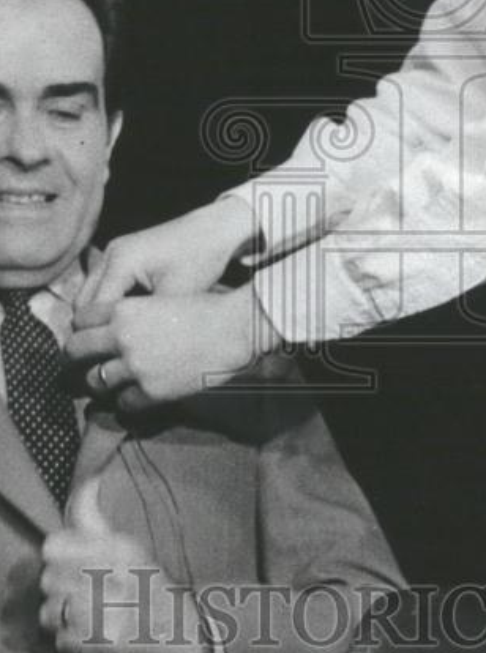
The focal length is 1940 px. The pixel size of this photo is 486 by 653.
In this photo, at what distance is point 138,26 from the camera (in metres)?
2.49

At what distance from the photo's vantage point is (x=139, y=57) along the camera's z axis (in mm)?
2493

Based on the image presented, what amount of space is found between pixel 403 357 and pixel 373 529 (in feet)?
0.75

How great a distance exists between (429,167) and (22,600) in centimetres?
76

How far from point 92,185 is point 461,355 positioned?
1.76 feet

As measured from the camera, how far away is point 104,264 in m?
2.51

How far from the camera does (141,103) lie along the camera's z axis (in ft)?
8.18

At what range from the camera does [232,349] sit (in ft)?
8.30

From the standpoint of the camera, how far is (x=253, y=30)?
2506 millimetres

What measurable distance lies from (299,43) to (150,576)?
72 centimetres

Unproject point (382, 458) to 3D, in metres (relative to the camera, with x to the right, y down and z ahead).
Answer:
(0.18, 0.17, 2.57)

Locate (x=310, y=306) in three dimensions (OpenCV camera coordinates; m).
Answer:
(0.09, -0.03, 2.55)

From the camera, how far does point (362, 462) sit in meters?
2.56

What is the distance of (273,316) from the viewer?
254cm

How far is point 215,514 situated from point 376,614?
0.26 meters

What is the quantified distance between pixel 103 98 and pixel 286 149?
0.25 metres

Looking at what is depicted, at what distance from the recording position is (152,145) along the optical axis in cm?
250

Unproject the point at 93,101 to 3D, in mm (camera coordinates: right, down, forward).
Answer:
(-192, -289, 2484)
